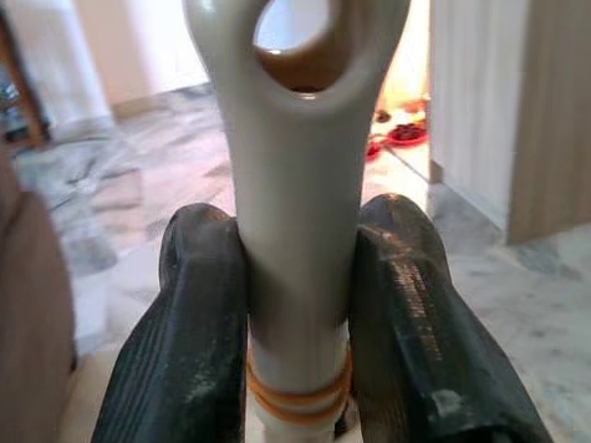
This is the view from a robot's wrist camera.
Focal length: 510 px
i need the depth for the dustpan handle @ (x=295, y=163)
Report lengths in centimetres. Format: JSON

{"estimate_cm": 6.9}

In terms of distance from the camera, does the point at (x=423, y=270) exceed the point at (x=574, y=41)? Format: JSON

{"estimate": false}

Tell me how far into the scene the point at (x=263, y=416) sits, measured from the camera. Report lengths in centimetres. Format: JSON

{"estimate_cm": 11.1}

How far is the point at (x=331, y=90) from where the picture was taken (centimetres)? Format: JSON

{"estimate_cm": 6.5}

